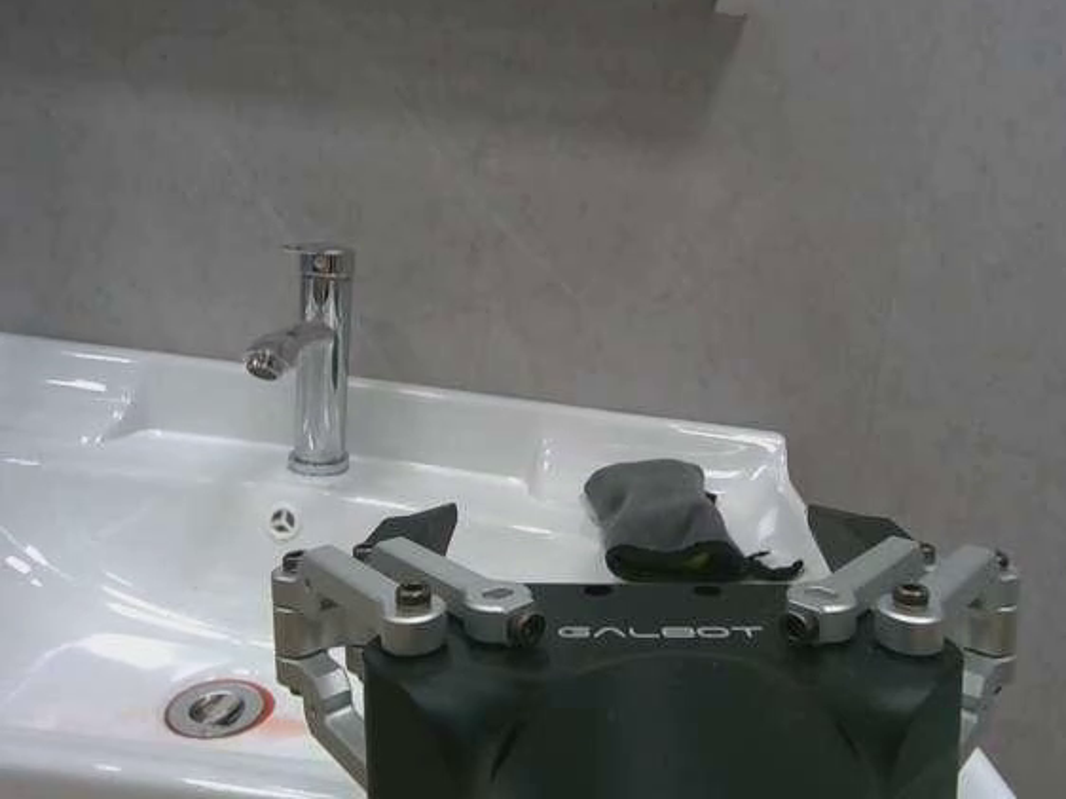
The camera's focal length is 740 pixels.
The image puts the chrome tap located at (313,348) at a depth of 58.5 cm.
Measured from the camera, the washbasin located at (154,503) is 56.9 cm away.
